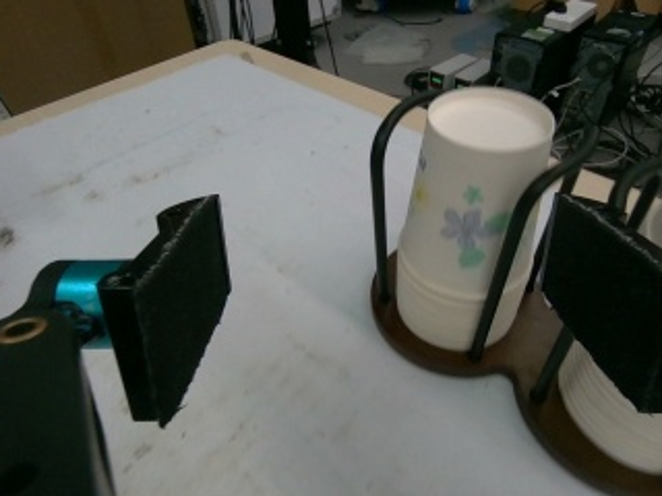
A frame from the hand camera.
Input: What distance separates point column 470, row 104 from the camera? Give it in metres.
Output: 0.202 metres
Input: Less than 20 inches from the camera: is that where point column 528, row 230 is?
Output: Yes
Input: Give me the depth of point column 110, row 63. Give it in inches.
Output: 69.5 inches
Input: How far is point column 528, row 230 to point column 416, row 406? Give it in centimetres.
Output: 11.0 centimetres
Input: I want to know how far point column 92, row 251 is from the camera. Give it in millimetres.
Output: 347 millimetres
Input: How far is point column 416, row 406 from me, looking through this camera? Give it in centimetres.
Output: 24.0 centimetres
